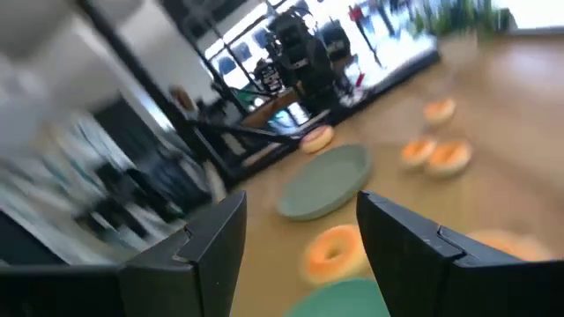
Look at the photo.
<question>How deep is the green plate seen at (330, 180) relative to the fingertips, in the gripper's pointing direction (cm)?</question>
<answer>36.3 centimetres</answer>
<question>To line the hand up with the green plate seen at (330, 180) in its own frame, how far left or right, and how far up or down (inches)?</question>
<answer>Right by 2.9 inches; down by 6.3 inches</answer>
